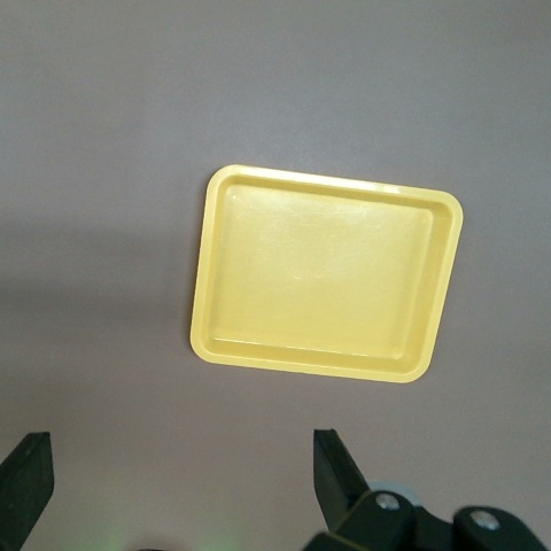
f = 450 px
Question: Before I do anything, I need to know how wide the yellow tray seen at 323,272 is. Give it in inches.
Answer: Maybe 13.1 inches.

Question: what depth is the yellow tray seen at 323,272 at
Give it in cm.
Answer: About 60.8 centimetres from the camera.

